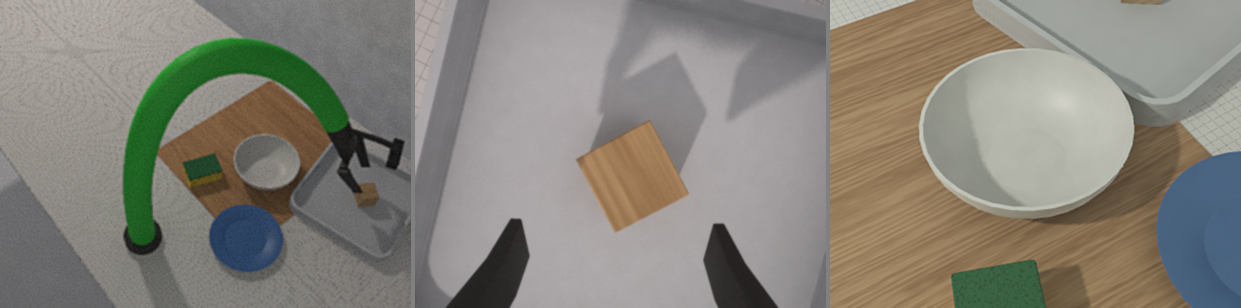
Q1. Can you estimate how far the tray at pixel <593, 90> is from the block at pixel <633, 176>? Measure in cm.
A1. 7.2 centimeters

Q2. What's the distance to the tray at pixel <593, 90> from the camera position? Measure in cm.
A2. 18.2 centimeters

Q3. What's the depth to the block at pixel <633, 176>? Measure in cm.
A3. 14.0 centimeters

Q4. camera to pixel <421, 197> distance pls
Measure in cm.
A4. 16.9 centimeters

